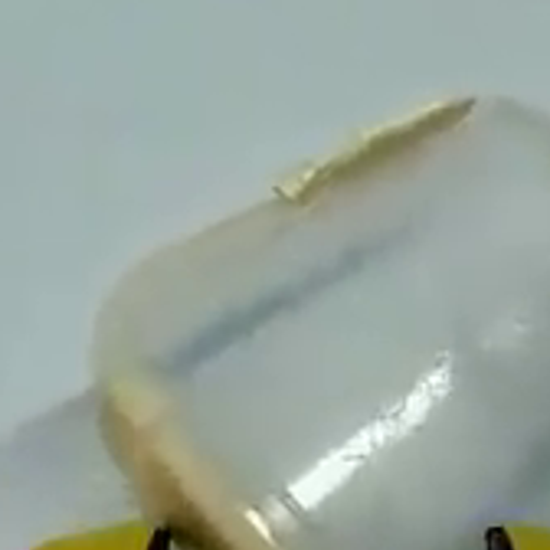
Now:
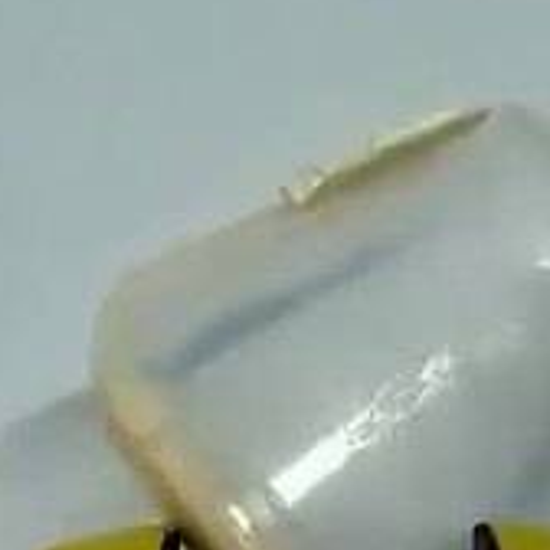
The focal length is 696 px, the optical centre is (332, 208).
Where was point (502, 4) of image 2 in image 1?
[494, 17]
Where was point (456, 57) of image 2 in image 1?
[449, 76]
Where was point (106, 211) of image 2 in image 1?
[88, 265]
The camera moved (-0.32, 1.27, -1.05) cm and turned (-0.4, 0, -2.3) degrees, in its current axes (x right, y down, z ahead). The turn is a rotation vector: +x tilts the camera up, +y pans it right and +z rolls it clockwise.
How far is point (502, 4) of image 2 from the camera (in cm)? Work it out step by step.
Same point in image 1: (494, 17)
Lens distortion: too large to triangulate
Estimated depth ≈ 42.5 cm
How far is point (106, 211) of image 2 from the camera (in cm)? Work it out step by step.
Same point in image 1: (88, 265)
Lens distortion: too large to triangulate
Estimated depth ≈ 22.4 cm
